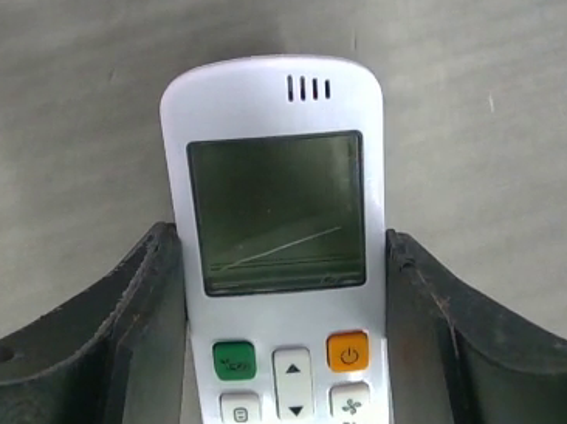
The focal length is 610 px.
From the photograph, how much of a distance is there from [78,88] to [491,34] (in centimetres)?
11.0

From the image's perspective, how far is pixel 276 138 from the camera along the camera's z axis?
4.89 inches

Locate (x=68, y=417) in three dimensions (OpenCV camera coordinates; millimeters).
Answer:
(-23, 22, 68)

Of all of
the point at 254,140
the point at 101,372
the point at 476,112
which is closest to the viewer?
the point at 101,372

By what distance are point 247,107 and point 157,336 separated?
0.155 ft

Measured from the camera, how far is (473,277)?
18.6cm

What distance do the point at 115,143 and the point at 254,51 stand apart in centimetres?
4.3

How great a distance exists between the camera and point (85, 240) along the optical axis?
6.51 inches

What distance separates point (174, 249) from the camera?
0.419ft

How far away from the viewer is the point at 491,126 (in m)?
0.170

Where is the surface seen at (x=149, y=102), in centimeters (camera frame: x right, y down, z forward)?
(-3.4, -2.8, 15.5)

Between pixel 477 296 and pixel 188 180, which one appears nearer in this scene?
pixel 477 296

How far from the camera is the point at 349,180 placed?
12.8cm

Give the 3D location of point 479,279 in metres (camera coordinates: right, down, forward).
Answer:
(0.060, 0.021, 0.186)

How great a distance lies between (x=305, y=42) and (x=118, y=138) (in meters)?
0.054

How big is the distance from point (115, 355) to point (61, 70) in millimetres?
91

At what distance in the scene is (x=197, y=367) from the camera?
14.4 cm

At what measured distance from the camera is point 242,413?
14.9 cm

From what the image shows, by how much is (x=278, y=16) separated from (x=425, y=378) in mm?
97

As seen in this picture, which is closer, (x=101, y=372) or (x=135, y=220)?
(x=101, y=372)

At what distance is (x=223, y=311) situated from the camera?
138mm

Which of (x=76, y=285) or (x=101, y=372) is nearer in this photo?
(x=101, y=372)

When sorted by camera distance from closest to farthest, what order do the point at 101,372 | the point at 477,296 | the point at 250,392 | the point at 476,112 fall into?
the point at 101,372 < the point at 477,296 < the point at 250,392 < the point at 476,112
